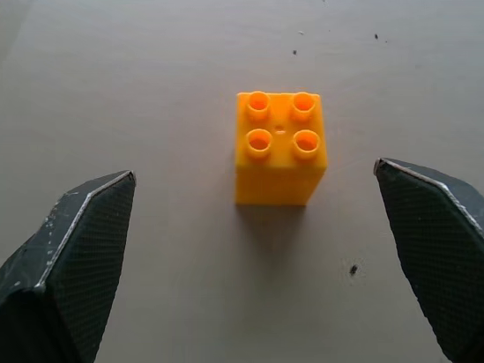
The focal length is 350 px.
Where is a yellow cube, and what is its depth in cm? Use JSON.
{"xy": [279, 149], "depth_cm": 12.5}
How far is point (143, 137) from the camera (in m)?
0.172
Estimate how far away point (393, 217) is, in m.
0.092
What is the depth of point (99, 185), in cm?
8.3
